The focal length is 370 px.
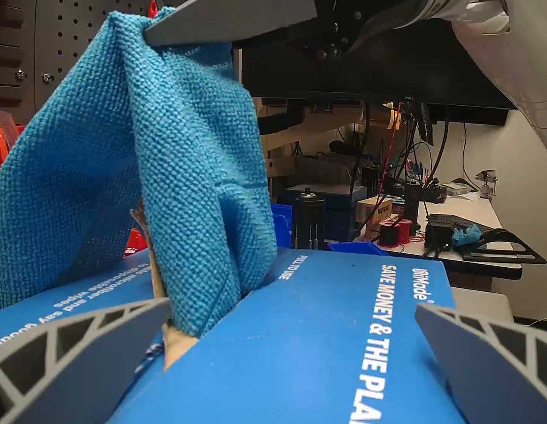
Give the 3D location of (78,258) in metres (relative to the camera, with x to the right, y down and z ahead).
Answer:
(-0.099, 0.024, 0.183)

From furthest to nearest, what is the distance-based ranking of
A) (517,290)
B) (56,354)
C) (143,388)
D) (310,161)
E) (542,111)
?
1. (517,290)
2. (310,161)
3. (542,111)
4. (143,388)
5. (56,354)

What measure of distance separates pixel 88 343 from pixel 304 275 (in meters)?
0.128

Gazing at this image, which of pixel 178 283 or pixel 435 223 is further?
pixel 435 223

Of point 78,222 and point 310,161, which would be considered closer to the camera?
point 78,222

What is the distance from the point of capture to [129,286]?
0.174m

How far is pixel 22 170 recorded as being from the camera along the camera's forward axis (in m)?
0.152

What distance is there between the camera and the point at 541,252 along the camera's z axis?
2091 mm

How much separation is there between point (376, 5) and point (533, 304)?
2.666 meters

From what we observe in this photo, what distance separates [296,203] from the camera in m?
0.684

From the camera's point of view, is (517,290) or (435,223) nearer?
(435,223)

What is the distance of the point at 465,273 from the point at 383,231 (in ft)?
0.817

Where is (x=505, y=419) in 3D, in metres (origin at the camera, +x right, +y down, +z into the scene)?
(0.046, 0.041, 0.064)

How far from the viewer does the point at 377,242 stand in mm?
1079

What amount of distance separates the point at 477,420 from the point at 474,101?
673 mm

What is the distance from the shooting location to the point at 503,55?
0.315m

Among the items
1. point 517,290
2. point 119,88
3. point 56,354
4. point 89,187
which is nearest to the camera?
point 56,354

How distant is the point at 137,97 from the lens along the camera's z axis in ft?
0.479

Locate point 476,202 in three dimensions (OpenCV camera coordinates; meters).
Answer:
(1.059, -0.049, 1.827)

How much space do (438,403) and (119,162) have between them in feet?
0.536

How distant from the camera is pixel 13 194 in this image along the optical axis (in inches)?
6.04

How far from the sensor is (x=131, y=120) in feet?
0.534

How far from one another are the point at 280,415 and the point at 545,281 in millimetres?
2678
